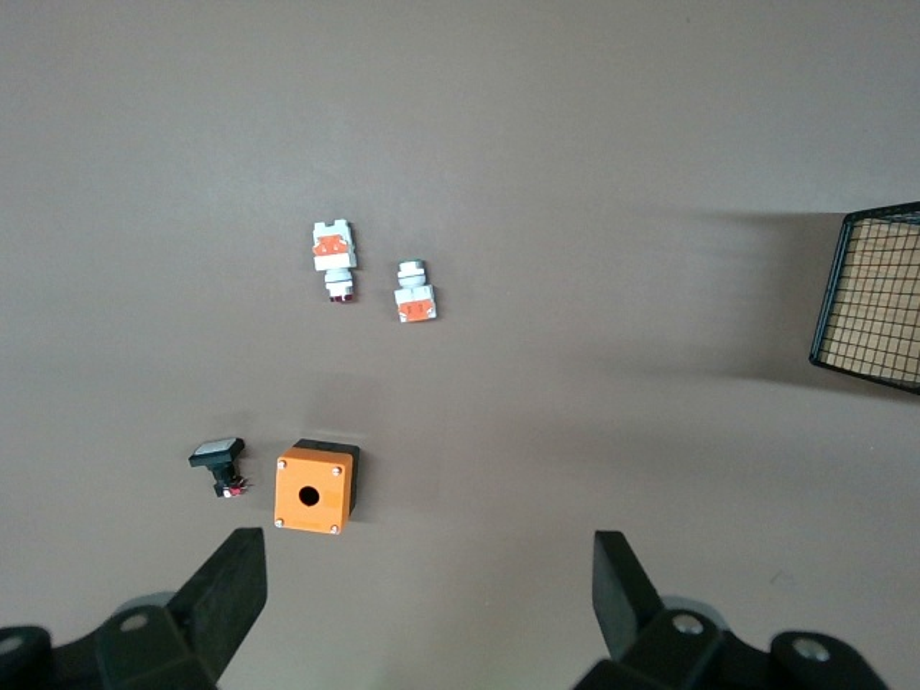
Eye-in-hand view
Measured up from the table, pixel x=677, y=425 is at 0.0 centimeters.
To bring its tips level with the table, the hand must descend 44.6 centimeters.
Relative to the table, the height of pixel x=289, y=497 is 6.0 centimeters.
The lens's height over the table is 59.9 centimeters.
